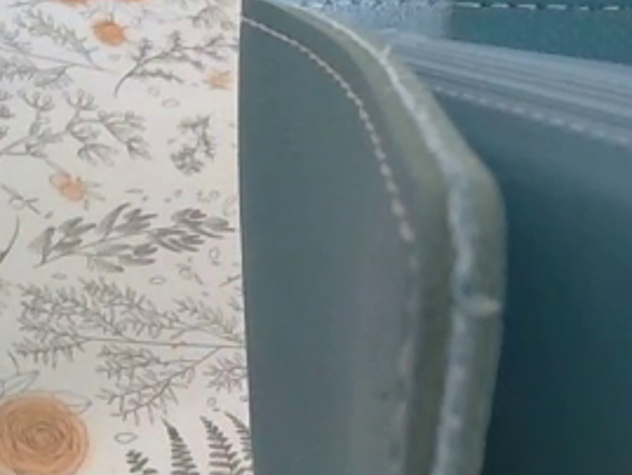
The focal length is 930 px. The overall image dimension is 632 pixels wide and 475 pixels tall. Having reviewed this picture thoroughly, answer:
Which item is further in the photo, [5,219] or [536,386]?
[5,219]

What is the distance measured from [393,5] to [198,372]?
0.323 metres

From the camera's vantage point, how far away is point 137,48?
21.86 inches

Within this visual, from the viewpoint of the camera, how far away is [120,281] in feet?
1.423

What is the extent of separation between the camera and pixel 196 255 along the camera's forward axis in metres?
0.467

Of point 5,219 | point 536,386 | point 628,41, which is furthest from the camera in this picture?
point 5,219

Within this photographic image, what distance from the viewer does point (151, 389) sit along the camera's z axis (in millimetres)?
400

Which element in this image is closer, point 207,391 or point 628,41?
point 628,41

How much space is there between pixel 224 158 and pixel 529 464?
45.5cm

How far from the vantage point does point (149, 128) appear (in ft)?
1.684

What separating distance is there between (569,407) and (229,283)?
0.393 m

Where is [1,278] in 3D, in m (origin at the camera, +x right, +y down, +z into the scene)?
(-0.136, 0.018, 0.403)

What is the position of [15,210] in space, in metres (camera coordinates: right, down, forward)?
(-0.138, -0.012, 0.432)

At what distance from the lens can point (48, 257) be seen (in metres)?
0.422

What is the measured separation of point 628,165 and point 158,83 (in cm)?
49.2

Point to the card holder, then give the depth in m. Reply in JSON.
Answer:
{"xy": [586, 365], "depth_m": 0.075}

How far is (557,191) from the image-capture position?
74 mm

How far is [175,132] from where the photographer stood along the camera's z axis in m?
0.520
